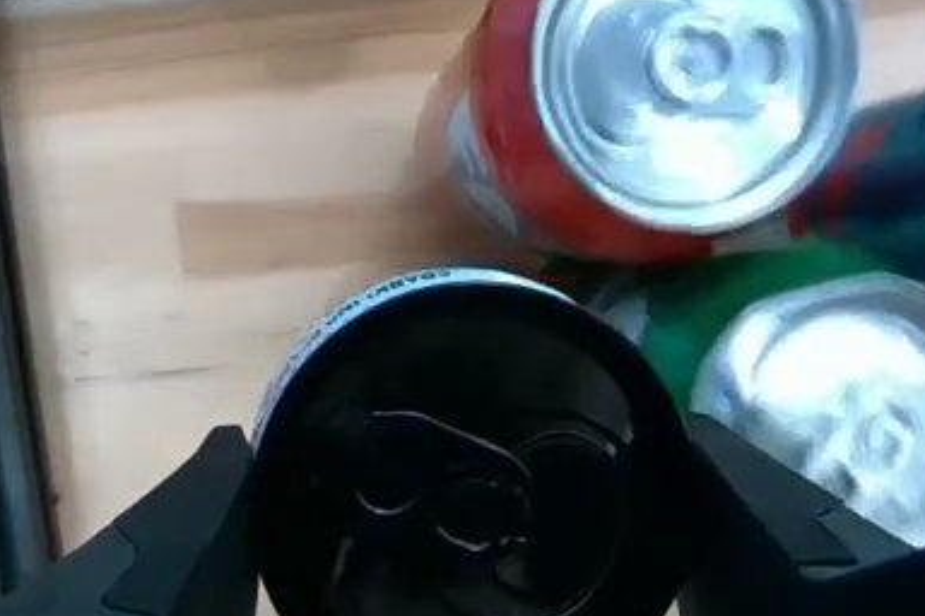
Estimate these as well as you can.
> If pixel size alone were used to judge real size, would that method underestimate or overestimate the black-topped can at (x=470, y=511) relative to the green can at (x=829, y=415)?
overestimate
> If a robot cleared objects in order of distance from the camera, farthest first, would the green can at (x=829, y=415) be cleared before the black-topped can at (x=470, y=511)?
yes
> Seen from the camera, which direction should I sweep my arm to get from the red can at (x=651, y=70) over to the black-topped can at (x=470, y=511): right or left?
left
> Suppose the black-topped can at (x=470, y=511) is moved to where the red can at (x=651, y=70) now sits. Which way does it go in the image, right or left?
right
